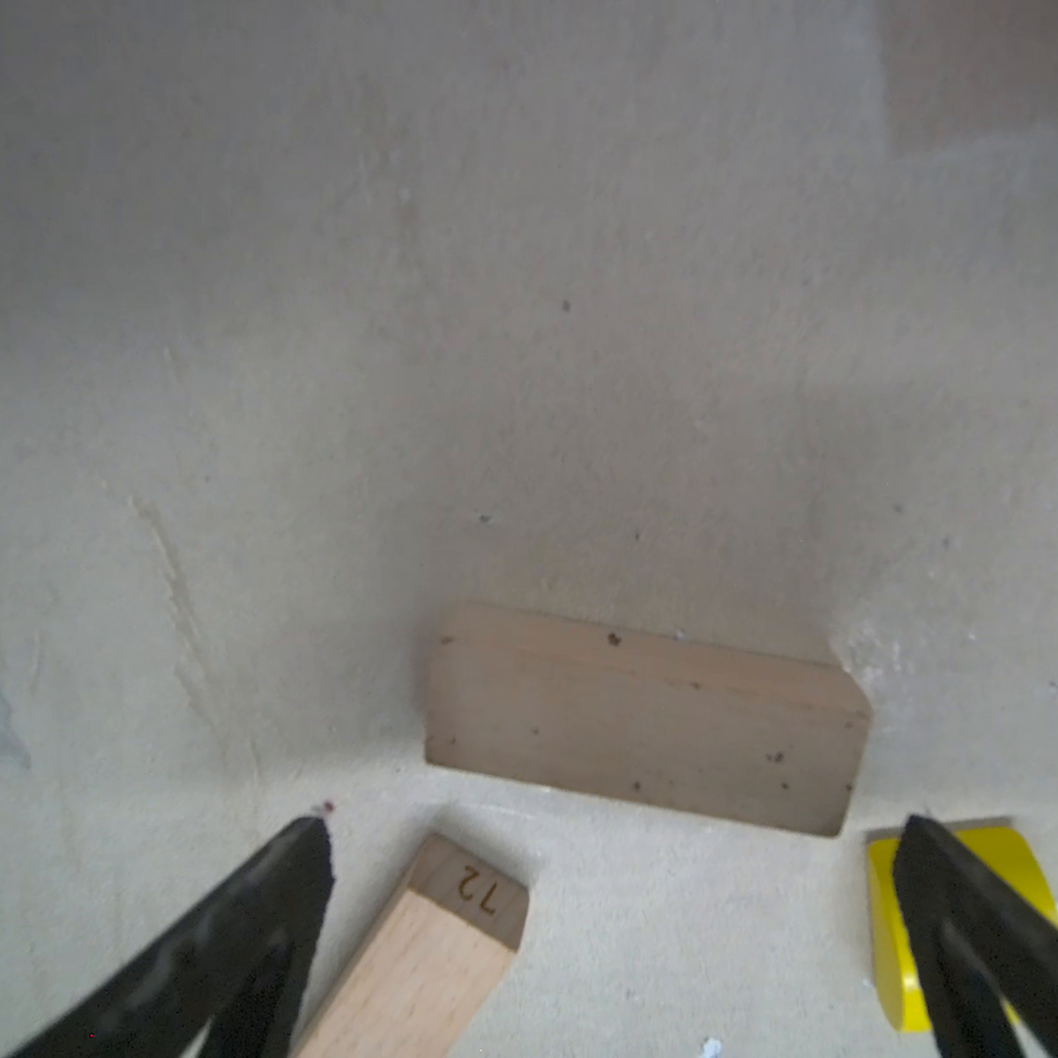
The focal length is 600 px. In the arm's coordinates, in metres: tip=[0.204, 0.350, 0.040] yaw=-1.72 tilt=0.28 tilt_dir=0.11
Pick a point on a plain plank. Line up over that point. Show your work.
Plain plank: pixel (644, 719)
Spot straight below the gripper: (614, 808)
Offset right in the picture ≈ 0.005 m
Offset up in the picture ≈ 0.016 m
Picture right, in the arm's axes = (cos(yaw), sin(yaw)) = (cos(-1.72), sin(-1.72)) = (-0.149, -0.989)
Picture up, in the arm's axes = (-sin(yaw), cos(yaw)) = (0.989, -0.149)
Move = offset right · picture right + offset up · picture up = 0.005 · (-0.149, -0.989) + 0.016 · (0.989, -0.149) = (0.015, -0.007) m
New position = tip + move = (0.204, 0.350) + (0.015, -0.007) = (0.219, 0.343) m
Distance to move = √(0.015² + (-0.007)²) = 0.017 m
Lined up before moving (within 0.02 m)? 0.017 < 0.02, so yes
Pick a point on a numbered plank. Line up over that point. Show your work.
Numbered plank: pixel (420, 962)
Spot straight below the gripper: (614, 808)
Offset right in the picture ≈ -0.038 m
Offset up in the picture ≈ -0.033 m
Picture right, in the arm's axes = (cos(yaw), sin(yaw)) = (cos(-1.72), sin(-1.72)) = (-0.149, -0.989)
Picture up, in the arm's axes = (-sin(yaw), cos(yaw)) = (0.989, -0.149)
Move = offset right · picture right + offset up · picture up = -0.038 · (-0.149, -0.989) + (-0.033) · (0.989, -0.149) = (-0.027, 0.042) m
New position = tip + move = (0.204, 0.350) + (-0.027, 0.042) = (0.177, 0.392) m
Distance to move = √((-0.027)² + 0.042²) = 0.050 m
Lined up before moving (within 0.02 m)? 0.050 ≥ 0.02, so no
